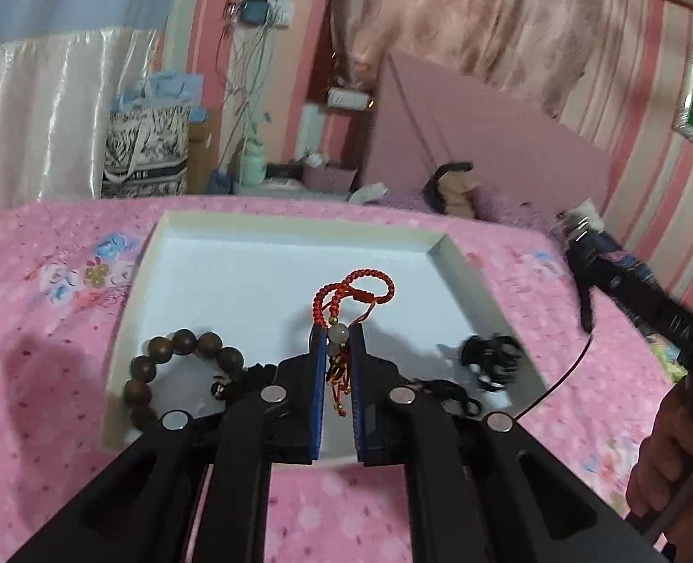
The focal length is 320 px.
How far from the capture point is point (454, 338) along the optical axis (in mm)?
291

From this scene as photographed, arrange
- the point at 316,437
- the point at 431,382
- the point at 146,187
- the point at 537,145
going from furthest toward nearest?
the point at 537,145 > the point at 146,187 > the point at 431,382 > the point at 316,437

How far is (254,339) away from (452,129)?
3.848 ft

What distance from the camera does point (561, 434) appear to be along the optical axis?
222 millimetres

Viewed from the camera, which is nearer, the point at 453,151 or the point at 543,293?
the point at 543,293

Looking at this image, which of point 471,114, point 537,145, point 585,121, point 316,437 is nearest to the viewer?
point 316,437

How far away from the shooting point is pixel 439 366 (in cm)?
26.1

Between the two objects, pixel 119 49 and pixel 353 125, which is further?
pixel 353 125

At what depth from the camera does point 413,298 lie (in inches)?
12.66

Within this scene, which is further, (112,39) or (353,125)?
(353,125)

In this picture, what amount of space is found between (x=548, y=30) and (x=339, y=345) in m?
1.712

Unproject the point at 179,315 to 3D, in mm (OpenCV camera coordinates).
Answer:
(-135, 30, 231)

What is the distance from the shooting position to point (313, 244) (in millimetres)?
339

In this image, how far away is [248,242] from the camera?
31.6 centimetres

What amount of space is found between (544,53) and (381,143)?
1.022 metres

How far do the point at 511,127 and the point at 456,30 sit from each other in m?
0.515

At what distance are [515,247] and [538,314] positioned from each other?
149 mm

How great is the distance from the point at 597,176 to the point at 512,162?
991 mm

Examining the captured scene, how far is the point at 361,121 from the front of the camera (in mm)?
1059

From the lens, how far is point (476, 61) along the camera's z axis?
0.996m

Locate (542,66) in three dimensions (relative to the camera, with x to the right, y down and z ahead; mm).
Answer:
(972, -1011, 1042)

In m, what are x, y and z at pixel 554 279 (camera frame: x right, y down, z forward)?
(0.324, 0.004, 0.417)

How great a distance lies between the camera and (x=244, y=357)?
0.222m
